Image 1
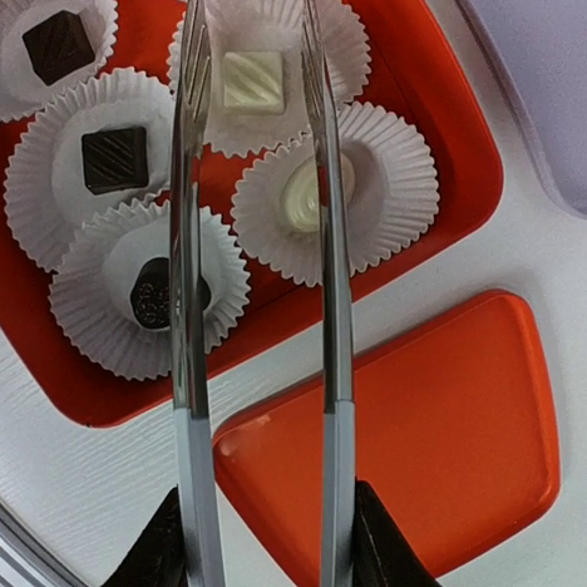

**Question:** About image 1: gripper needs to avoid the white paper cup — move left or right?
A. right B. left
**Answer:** A

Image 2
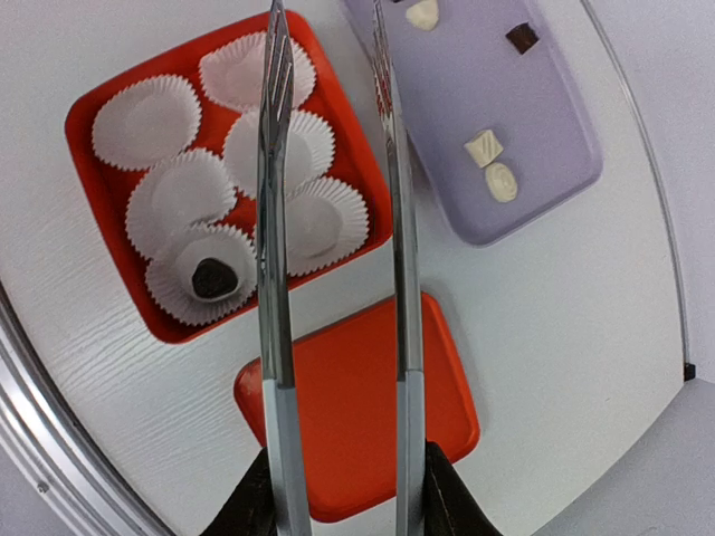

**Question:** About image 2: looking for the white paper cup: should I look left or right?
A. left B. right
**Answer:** A

